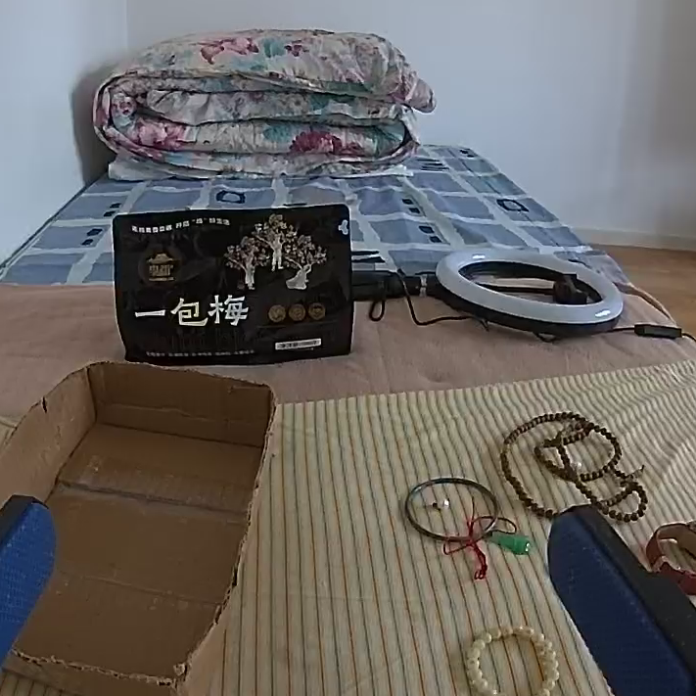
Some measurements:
The way the black snack bag @ column 225, row 285 must go, vertically in the frame, to land at the cardboard box @ column 144, row 461 is down.
With the camera unmoved, the horizontal direction the black snack bag @ column 225, row 285 must move in to be centred is right.
